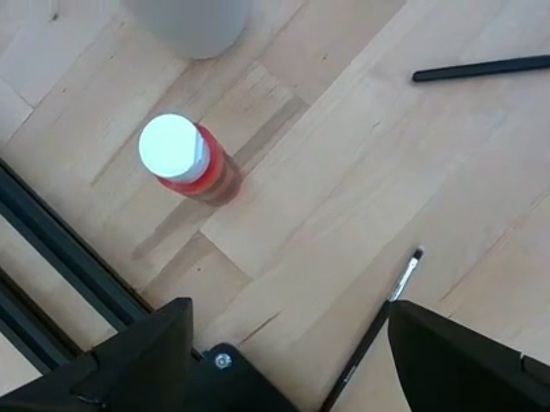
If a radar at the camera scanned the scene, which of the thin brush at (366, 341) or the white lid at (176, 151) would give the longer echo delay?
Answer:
the thin brush
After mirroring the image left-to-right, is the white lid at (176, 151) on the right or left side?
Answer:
right
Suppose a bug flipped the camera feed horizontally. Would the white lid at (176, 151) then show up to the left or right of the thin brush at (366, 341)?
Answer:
right
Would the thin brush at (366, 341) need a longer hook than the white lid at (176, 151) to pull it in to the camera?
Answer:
yes
